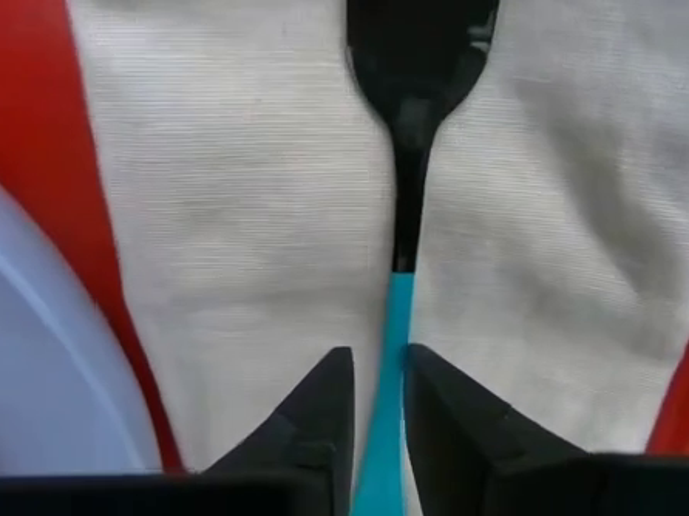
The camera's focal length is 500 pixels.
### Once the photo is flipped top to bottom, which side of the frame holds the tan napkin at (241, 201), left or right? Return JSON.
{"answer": "left"}

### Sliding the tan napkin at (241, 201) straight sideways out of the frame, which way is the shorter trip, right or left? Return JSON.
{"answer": "left"}

